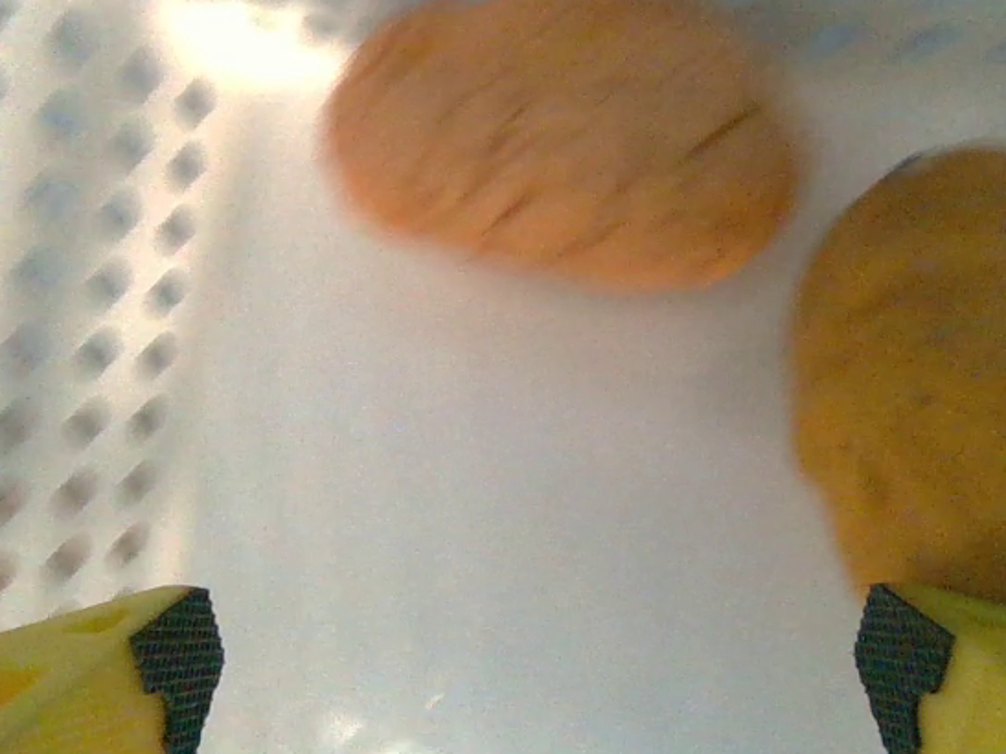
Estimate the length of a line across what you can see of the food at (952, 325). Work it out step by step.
Physical size ≈ 5.7 cm
Edges: (952, 151), (952, 589)
Size in the image = 589 - 151 = 438 px
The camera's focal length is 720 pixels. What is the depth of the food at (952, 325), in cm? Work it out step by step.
Distance from the camera = focal length · physical size / size in the image = 720 · 5.7 / 438 = 9.4 cm
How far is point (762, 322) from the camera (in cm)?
14.4
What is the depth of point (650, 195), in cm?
11.0
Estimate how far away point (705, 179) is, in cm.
11.1
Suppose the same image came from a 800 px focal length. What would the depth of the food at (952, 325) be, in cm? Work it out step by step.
Distance from the camera = focal length · physical size / size in the image = 800 · 5.7 / 438 = 10.4 cm
